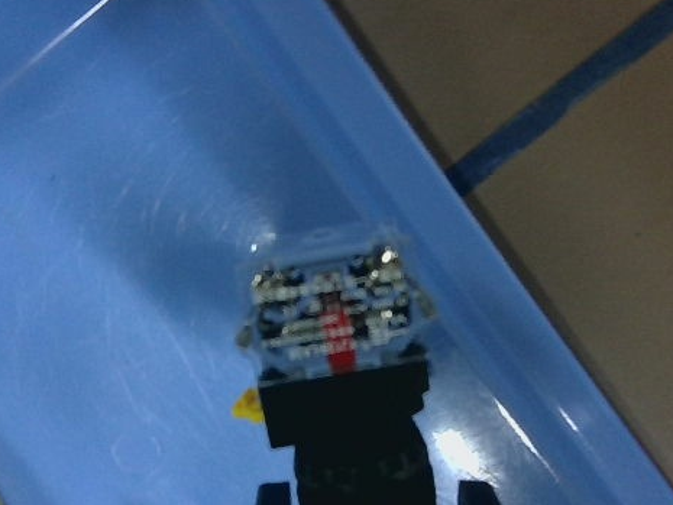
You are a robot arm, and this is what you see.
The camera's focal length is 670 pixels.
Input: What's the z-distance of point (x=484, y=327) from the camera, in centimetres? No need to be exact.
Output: 19 centimetres
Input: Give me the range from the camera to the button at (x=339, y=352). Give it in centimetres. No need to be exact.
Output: 12 centimetres
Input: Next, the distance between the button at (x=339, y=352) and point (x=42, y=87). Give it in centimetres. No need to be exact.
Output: 13 centimetres
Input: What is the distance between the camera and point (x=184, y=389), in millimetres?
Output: 218 millimetres
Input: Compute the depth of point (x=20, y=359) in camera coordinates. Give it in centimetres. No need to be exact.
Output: 21 centimetres
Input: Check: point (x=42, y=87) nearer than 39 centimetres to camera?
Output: yep
